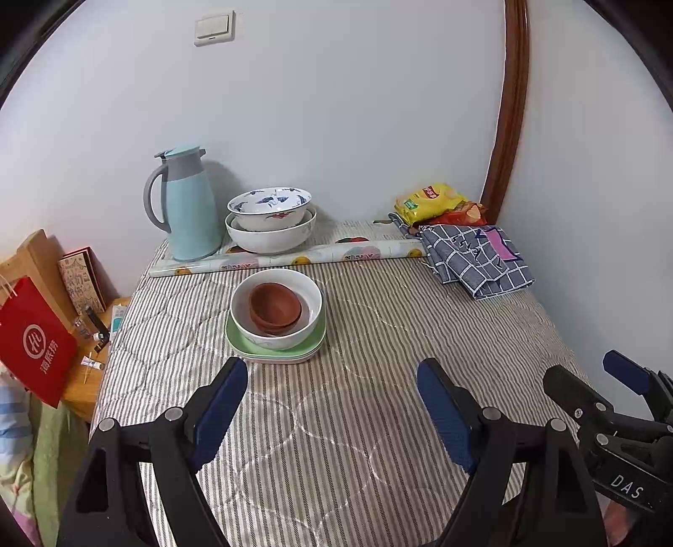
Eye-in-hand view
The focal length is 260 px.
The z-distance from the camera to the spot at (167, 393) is 0.291 meters.
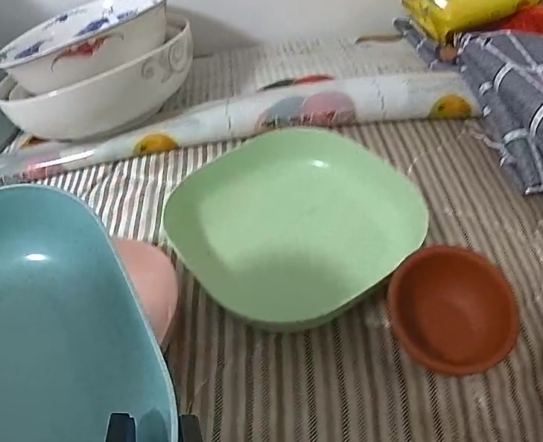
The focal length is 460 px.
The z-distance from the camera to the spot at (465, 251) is 0.234 meters.
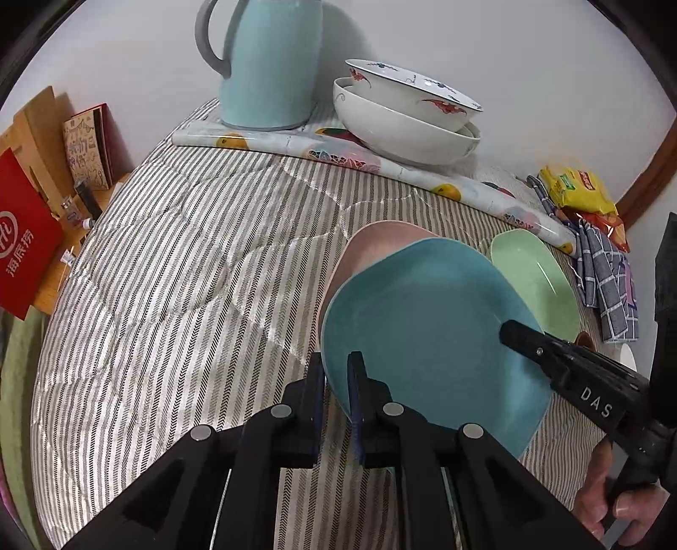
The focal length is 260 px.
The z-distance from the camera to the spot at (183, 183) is 0.215 meters.
